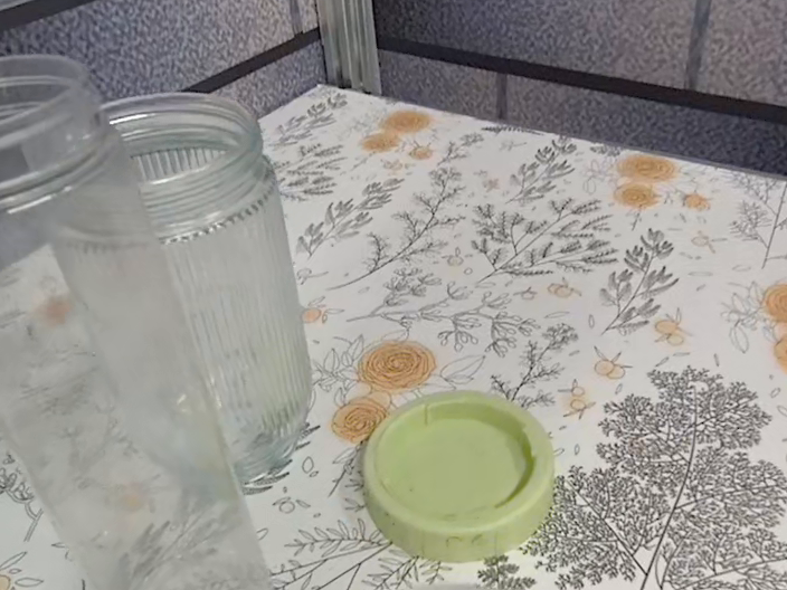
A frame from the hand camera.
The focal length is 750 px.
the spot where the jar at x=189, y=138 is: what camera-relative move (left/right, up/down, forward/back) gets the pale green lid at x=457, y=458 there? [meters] left 0.101 metres, up 0.115 metres, back 0.039 metres
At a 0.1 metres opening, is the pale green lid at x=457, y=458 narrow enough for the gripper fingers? yes
